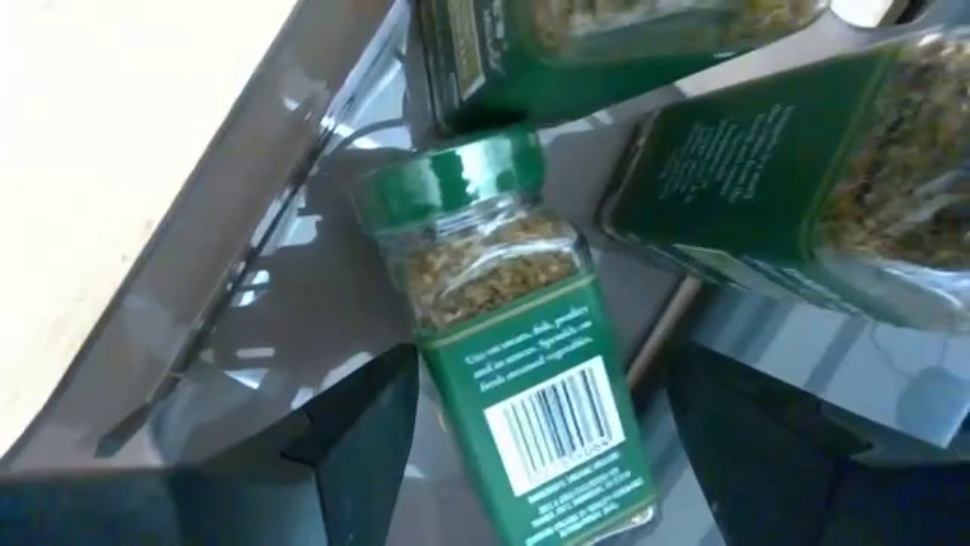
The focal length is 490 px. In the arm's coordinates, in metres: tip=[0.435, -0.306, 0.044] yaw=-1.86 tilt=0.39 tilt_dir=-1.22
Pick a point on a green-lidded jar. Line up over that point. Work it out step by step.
Green-lidded jar: pixel (522, 364)
Where the gripper would land: (534, 359)
Error right in the picture ~ -0.006 m
Error up in the picture ~ 0.001 m
Picture right, in the arm's axes = (cos(yaw), sin(yaw)) = (cos(-1.86), sin(-1.86)) = (-0.285, -0.958)
Picture up, in the arm's axes = (-sin(yaw), cos(yaw)) = (0.958, -0.285)
Move = error right * picture right + error up * picture up = -0.006 * (-0.285, -0.958) + 0.001 * (0.958, -0.285) = (0.003, 0.005) m
New position = tip + move = (0.435, -0.306) + (0.003, 0.005) = (0.438, -0.301) m
Length of the move = sqrt(0.003**2 + 0.005**2) = 0.006 m
Already lined up (within 0.02 m)? 0.006 < 0.02, so yes
